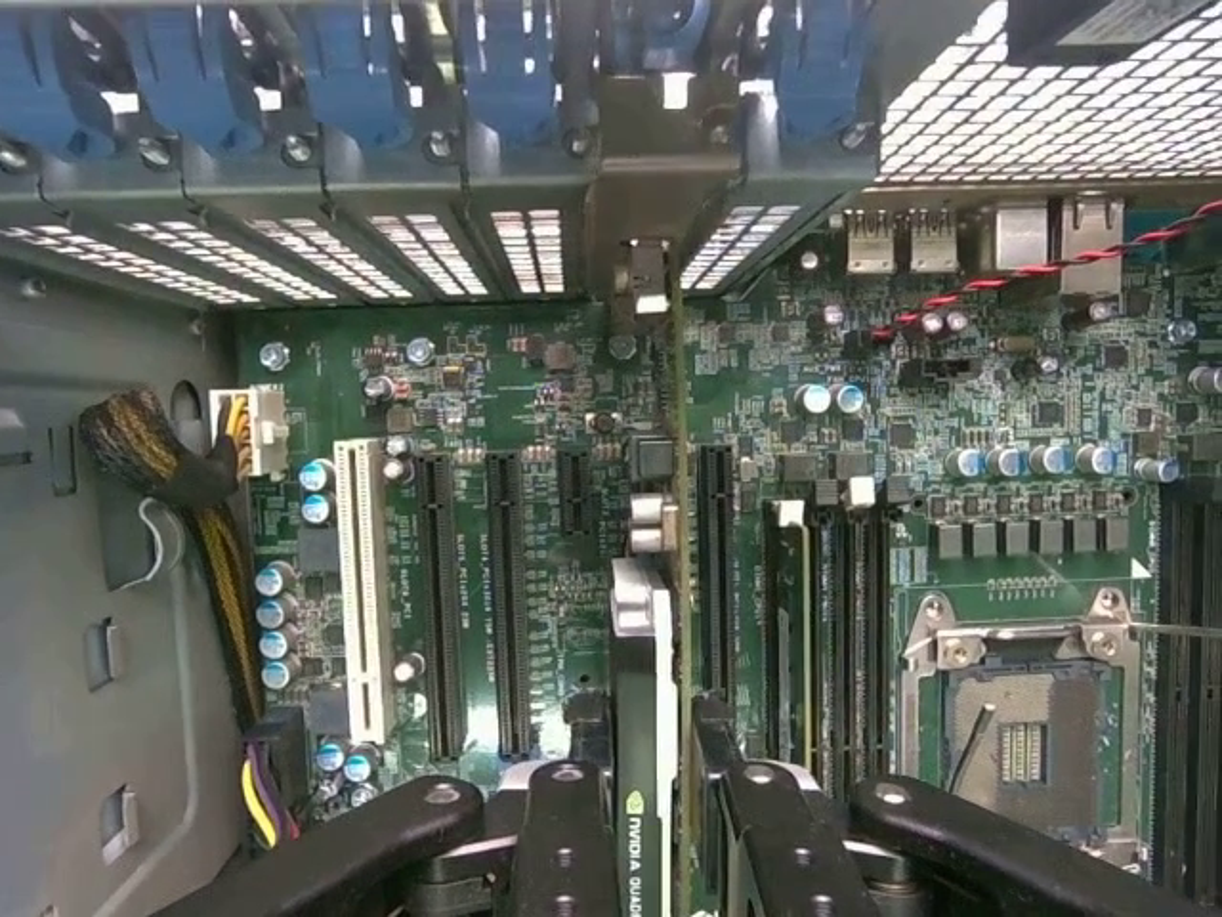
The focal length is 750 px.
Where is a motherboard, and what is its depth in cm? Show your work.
Pixel: (919, 514)
Edge pixels: (250, 501), (1162, 562)
Apparent size = √((1162 − 250)² + (562 − 501)²) = 914 px
Real size ≈ 27.8 cm
Depth = focal length × real size ÷ apparent size = 750 × 27.8 ÷ 914 = 22.8 cm
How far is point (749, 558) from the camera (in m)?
0.226
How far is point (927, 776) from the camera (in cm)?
23.1
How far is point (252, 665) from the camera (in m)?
0.216
